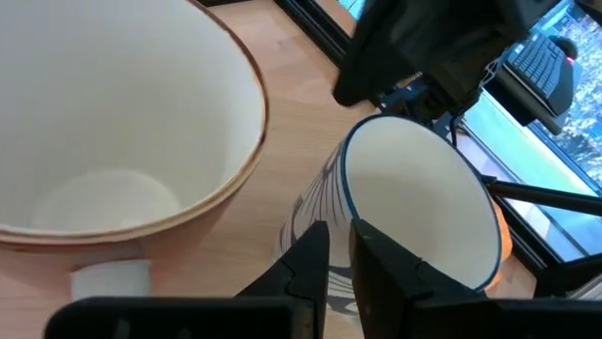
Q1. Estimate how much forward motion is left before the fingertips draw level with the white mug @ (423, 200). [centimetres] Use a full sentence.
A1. Moving straight along its axis, the tool tip reaches the level of the white mug @ (423, 200) after 5.5 centimetres.

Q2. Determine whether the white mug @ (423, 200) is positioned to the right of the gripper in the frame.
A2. yep

